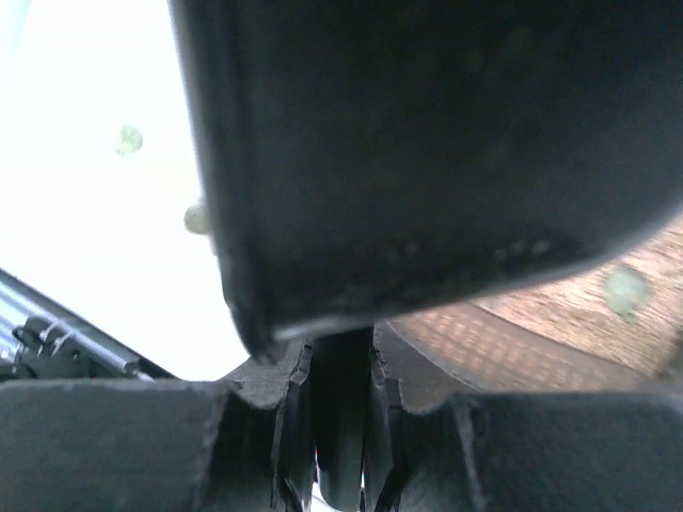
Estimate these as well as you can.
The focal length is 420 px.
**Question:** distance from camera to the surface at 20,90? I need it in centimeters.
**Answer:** 53.5 cm

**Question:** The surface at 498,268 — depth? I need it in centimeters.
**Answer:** 6.6 cm

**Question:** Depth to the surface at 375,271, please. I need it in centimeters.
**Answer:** 6.3 cm

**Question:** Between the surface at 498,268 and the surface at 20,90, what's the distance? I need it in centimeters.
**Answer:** 68.2 cm

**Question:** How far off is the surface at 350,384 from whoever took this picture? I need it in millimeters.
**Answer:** 95 mm

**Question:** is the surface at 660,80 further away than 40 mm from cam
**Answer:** yes

